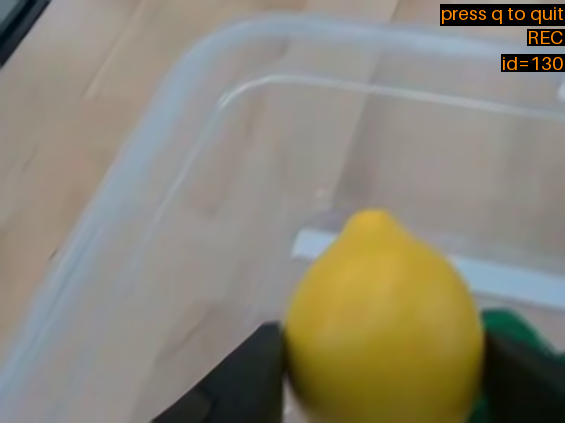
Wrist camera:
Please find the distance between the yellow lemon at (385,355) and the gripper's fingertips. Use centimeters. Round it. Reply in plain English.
Around 2 cm to the yellow lemon at (385,355).

